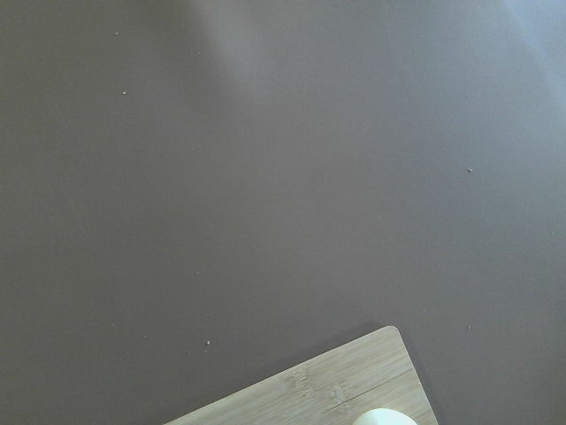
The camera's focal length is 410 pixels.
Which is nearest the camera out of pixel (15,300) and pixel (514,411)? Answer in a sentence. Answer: It looks like pixel (15,300) is nearer.
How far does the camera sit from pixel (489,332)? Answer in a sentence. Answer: That's 34.7 cm.
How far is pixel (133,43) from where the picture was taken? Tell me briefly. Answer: Somewhere near 35.6 cm.
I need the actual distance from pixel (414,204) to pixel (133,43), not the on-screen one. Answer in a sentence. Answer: I get 28.2 cm.
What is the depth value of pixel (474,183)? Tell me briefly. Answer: 38.4 cm.
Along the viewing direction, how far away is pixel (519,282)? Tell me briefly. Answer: Maybe 36.5 cm.
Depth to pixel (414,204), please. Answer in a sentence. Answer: It's 36.6 cm away.
